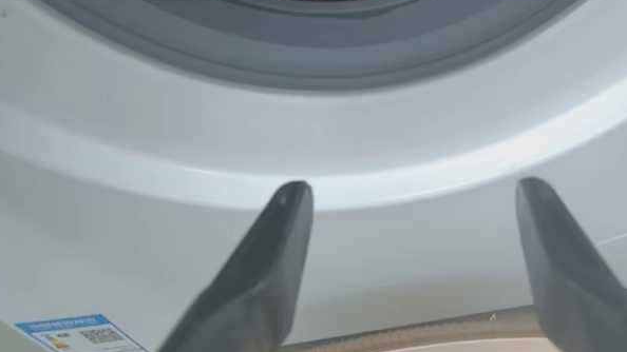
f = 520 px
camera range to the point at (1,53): 0.281m.
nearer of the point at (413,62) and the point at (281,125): The point at (413,62).
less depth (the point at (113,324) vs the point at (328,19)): The point at (328,19).
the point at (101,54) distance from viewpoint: 0.282m.
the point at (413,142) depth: 0.323m.
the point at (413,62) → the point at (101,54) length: 0.155m.
